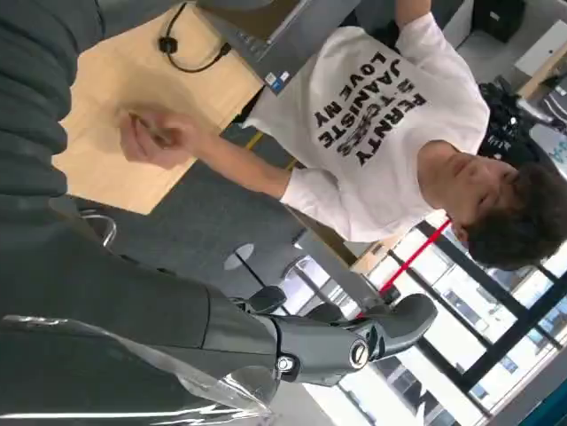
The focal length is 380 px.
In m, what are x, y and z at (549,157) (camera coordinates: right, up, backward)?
(1.178, 0.246, -1.580)

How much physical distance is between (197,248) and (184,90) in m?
2.068

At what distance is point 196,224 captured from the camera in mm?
2383

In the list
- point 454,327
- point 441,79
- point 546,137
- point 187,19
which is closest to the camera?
point 187,19

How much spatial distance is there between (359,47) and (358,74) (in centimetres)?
7.4

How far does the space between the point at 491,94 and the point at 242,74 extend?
1.700 m

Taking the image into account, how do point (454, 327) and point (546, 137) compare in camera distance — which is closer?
point (546, 137)

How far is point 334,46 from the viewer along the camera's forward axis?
0.885 metres

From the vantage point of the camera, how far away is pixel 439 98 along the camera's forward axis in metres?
0.800

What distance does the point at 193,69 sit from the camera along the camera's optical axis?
57.5cm

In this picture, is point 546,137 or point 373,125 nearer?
point 373,125

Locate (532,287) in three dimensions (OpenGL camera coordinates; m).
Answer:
(2.643, -0.798, -3.812)

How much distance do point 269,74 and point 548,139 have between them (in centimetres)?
155.2

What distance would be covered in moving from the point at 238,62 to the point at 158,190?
267 mm

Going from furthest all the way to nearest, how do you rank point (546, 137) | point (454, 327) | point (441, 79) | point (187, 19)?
point (454, 327)
point (546, 137)
point (441, 79)
point (187, 19)

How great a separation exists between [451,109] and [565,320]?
4.001 metres

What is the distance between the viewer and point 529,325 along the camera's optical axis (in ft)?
12.258

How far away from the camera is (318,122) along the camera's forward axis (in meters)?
0.888

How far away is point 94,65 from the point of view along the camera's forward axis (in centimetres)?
48.6

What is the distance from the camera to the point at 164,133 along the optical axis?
57.2cm

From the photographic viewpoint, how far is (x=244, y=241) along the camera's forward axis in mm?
2989

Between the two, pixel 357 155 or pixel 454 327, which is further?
pixel 454 327

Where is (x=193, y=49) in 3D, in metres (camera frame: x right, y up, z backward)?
(-0.124, 0.229, -0.550)
